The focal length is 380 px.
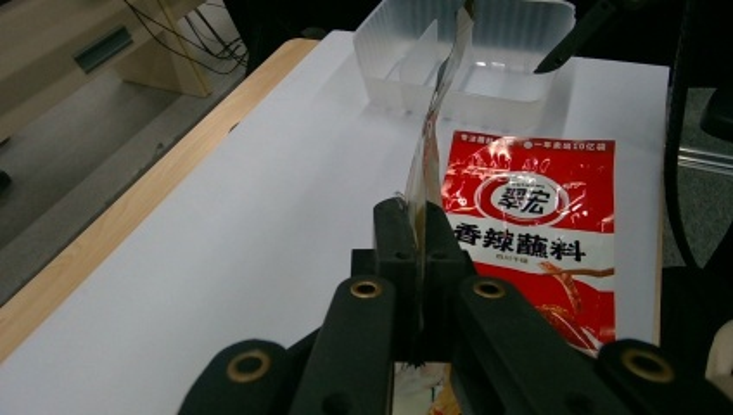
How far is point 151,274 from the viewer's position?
14.92 inches

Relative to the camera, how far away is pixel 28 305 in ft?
1.303

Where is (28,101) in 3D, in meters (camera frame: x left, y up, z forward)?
(1.022, 0.321, 1.124)

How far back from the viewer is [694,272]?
420 mm

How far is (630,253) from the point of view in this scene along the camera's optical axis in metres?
0.324

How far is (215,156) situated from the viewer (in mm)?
477

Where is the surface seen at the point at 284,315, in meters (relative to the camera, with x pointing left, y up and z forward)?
(0.073, -0.096, 0.332)

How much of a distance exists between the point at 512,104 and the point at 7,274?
5.114 ft

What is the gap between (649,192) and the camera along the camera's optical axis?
0.359m

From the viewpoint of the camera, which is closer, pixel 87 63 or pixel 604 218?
pixel 604 218

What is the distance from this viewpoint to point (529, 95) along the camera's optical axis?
1.532 feet

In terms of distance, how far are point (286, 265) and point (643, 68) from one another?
1.627ft

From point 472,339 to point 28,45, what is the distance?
4.995 ft

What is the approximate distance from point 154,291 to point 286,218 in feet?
0.475

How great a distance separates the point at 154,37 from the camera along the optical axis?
140.5 centimetres

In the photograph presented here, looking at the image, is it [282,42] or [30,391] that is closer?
[30,391]

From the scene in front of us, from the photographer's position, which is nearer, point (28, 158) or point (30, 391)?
point (30, 391)

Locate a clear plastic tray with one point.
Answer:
(467, 59)
